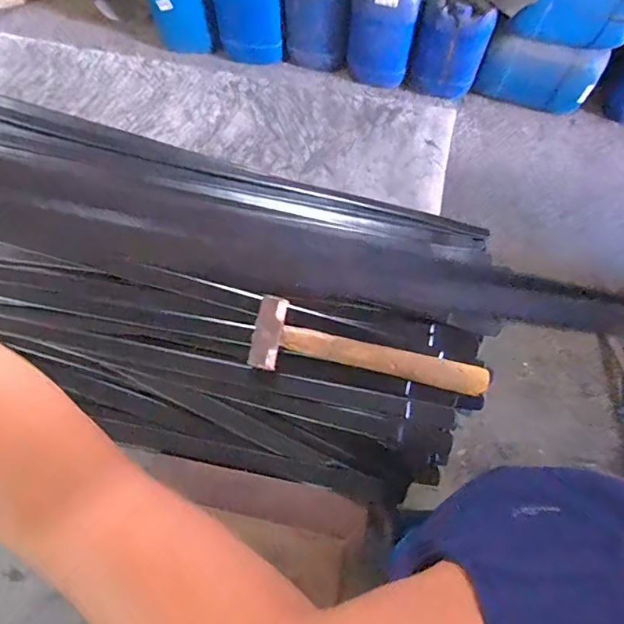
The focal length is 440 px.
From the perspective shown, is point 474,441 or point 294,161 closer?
point 294,161

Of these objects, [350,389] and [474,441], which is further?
[474,441]

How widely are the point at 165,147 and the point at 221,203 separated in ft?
0.606

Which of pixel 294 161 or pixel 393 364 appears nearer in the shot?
pixel 393 364

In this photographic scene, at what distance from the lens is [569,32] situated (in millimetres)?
1505

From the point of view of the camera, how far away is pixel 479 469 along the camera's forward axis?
1.310 metres

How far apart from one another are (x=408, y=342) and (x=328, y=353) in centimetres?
11.7

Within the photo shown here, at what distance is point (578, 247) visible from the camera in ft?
5.254

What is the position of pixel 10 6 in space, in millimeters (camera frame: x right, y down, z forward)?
(-1302, -1318, 1906)

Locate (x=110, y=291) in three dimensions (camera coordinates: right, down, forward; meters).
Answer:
(-0.301, -0.031, 0.660)

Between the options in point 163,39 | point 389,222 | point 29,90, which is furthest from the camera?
point 163,39

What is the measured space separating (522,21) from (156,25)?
1.407 metres

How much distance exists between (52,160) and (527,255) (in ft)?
5.042

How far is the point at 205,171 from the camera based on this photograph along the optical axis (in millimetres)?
769

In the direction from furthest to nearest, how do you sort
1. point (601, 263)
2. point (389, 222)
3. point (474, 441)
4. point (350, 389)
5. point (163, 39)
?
point (163, 39), point (601, 263), point (474, 441), point (389, 222), point (350, 389)

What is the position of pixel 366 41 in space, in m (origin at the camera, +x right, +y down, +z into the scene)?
(0.209, -1.041, 1.697)

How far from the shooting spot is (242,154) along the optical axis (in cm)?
79.4

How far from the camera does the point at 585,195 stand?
1560mm

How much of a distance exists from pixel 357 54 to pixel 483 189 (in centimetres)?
72.6

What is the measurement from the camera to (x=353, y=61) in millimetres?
1753

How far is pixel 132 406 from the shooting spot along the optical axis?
0.629 metres

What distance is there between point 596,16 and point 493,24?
31.7 centimetres

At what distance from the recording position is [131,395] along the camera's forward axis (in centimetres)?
63.2
